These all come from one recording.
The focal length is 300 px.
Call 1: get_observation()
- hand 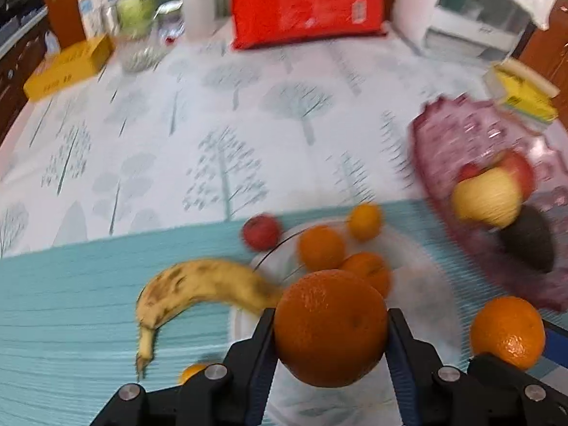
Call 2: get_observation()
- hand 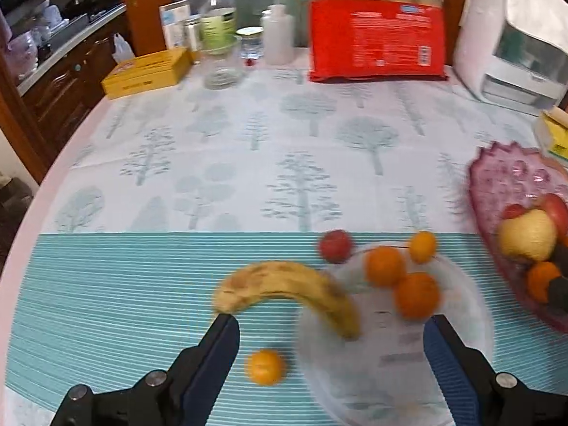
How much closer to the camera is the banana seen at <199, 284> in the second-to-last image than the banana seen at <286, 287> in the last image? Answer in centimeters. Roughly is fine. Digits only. 5
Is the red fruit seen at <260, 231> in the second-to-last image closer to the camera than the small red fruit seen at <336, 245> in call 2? Yes.
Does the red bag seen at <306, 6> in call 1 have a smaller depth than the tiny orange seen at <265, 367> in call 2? No.
